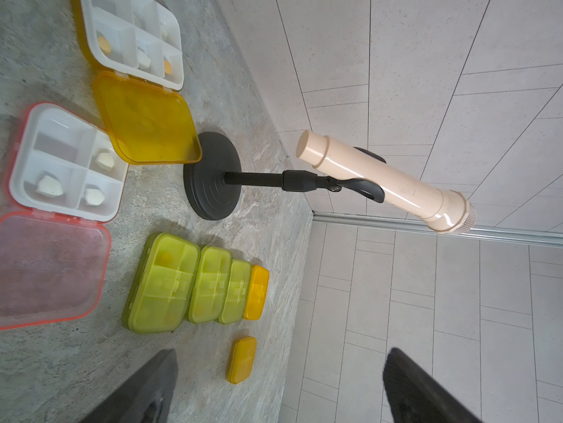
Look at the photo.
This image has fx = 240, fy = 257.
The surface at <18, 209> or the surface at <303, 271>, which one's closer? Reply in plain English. It looks like the surface at <18, 209> is nearer.
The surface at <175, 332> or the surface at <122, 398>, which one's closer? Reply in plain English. It looks like the surface at <122, 398> is nearer.
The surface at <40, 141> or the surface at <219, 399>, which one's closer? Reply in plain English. It looks like the surface at <40, 141> is nearer.
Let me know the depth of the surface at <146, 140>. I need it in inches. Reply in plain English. Around 8.4 in.
